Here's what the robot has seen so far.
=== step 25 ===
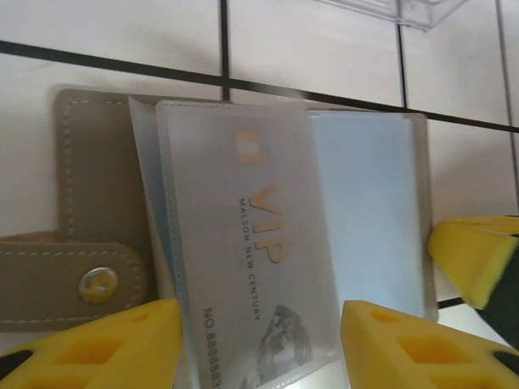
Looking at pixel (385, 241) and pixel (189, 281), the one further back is pixel (385, 241).
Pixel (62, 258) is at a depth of 0.09 meters.
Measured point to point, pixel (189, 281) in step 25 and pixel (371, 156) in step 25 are 0.10 meters apart.
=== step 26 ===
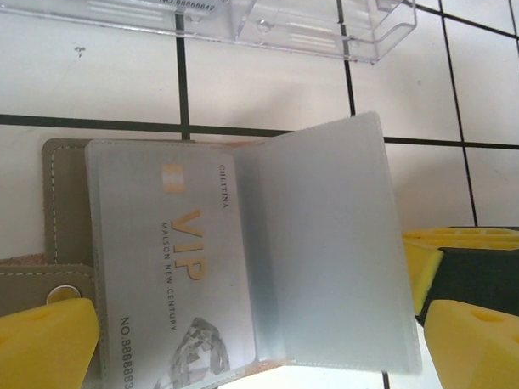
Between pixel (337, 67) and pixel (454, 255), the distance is 0.12 meters.
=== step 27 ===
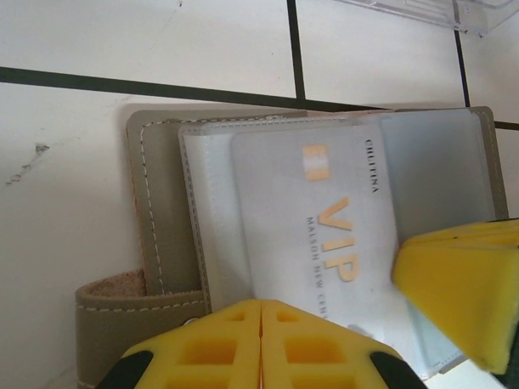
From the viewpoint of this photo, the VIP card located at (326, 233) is 0.11 meters away.
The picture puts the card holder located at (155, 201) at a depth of 0.09 meters.
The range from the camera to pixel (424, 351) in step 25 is 0.07 meters.
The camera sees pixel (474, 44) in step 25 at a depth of 0.21 meters.
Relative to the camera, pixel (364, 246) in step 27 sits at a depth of 0.11 meters.
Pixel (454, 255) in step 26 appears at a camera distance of 0.14 meters.
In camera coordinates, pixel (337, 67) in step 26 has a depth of 0.19 meters.
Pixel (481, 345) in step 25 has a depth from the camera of 0.07 meters.
